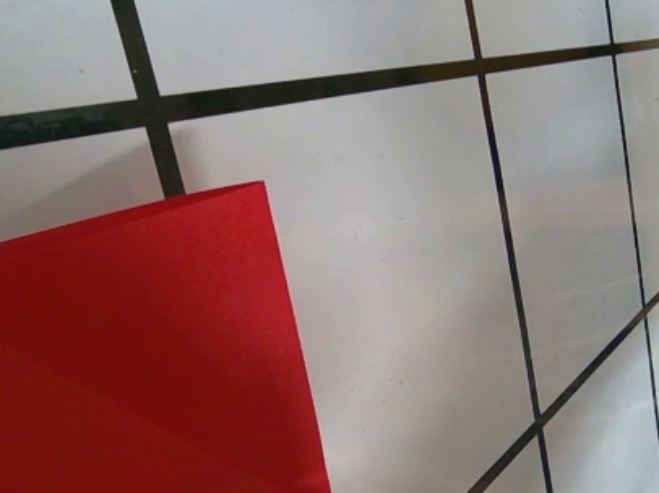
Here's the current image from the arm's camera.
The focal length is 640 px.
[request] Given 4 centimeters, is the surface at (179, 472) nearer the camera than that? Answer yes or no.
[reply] No.
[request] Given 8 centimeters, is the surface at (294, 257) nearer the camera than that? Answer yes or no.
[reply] No.
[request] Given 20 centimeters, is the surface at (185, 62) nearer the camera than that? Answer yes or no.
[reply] Yes.
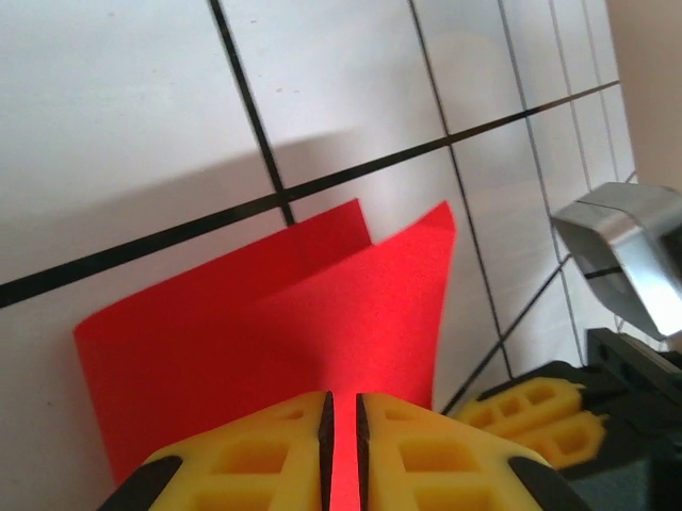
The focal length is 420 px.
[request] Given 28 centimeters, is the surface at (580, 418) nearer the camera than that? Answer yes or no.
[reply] Yes.
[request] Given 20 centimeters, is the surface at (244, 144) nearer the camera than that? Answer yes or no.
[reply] Yes.
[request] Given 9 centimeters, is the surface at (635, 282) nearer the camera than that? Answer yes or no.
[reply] No.
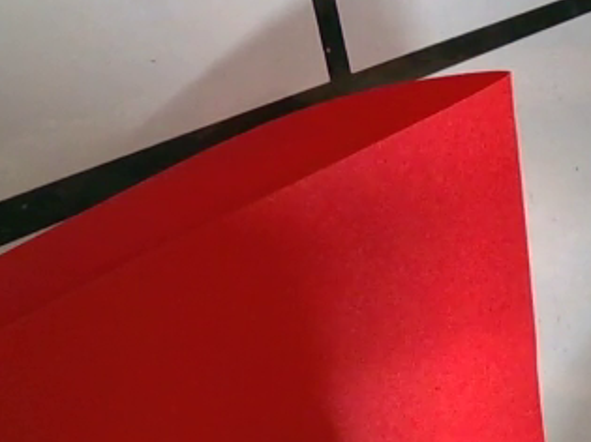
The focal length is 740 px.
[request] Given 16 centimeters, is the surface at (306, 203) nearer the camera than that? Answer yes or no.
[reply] Yes.
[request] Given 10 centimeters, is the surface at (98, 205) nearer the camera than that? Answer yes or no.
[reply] Yes.
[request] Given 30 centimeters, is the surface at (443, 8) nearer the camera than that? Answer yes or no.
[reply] Yes.
